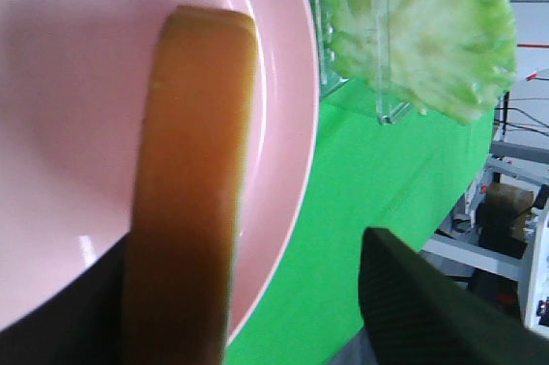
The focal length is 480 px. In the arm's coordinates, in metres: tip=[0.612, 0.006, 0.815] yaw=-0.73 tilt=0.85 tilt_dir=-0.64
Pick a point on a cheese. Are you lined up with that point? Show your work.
Cheese: at (199, 101)
Where the gripper would land, going straight down: (82, 180)
Gap right in the picture ≈ -0.032 m, ignoring height (the point only appears right of the landing spot because of the viewpoint)
Gap up in the picture ≈ 0.049 m
Picture right, in the arm's axes = (cos(yaw), sin(yaw)) = (cos(-0.73), sin(-0.73)) = (0.745, -0.667)
Picture up, in the arm's axes = (-sin(yaw), cos(yaw)) = (0.667, 0.745)
Move = gap right * picture right + gap up * picture up = -0.032 * (0.745, -0.667) + 0.049 * (0.667, 0.745) = (0.009, 0.058) m
Goal = tip + move = (0.612, 0.006) + (0.009, 0.058) = (0.621, 0.064) m
Distance to move = sqrt(0.009^2 + 0.058^2) = 0.059 m
Lined up (within 0.02 m)? 0.059 >= 0.02, so no
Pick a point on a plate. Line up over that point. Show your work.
Plate: at (57, 10)
Where the gripper would land, going straight down: (82, 180)
Gap right in the picture ≈ -0.003 m
Gap up in the picture ≈ 0.059 m
Picture right, in the arm's axes = (cos(yaw), sin(yaw)) = (cos(-0.73), sin(-0.73)) = (0.745, -0.667)
Picture up, in the arm's axes = (-sin(yaw), cos(yaw)) = (0.667, 0.745)
Move = gap right * picture right + gap up * picture up = -0.003 * (0.745, -0.667) + 0.059 * (0.667, 0.745) = (0.037, 0.046) m
Goal = tip + move = (0.612, 0.006) + (0.037, 0.046) = (0.649, 0.052) m
Distance to move = sqrt(0.037^2 + 0.046^2) = 0.059 m
Lined up before moving (within 0.02 m)? 0.059 >= 0.02, so no
